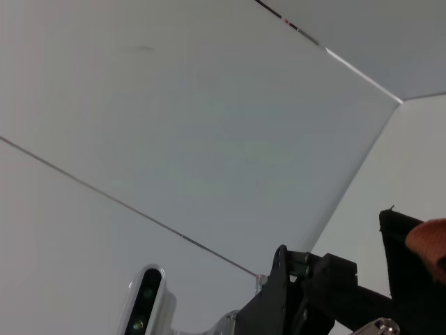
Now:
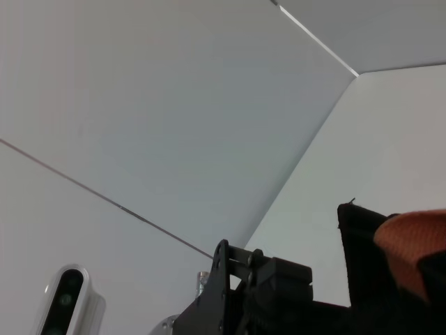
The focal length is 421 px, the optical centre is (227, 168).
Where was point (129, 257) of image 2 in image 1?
[190, 283]
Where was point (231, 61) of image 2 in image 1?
[278, 96]
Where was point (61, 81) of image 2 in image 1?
[129, 125]
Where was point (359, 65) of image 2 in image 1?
[404, 92]
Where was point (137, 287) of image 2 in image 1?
[199, 311]
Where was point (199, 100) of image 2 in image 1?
[250, 134]
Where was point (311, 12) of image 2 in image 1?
[352, 48]
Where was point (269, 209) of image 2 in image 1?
[321, 234]
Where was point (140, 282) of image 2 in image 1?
[201, 306]
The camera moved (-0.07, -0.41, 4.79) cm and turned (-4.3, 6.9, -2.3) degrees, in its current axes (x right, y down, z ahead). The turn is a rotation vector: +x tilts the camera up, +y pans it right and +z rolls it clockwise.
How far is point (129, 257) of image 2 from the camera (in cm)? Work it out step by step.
Same point in image 1: (190, 283)
Lens distortion: small
With the camera's turn undone = (190, 283) rotated by (4.3, -6.9, 2.3) degrees = (135, 249)
Parallax in y = 249 - 257 = -8 px, too small to triangulate
Depth: about 67.6 cm
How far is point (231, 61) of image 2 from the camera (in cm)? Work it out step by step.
Same point in image 1: (278, 96)
Lens distortion: small
With the camera's turn undone = (278, 96) rotated by (4.3, -6.9, 2.3) degrees = (231, 65)
Parallax in y = 65 - 61 = 4 px, too small to triangulate
Depth: about 67.7 cm
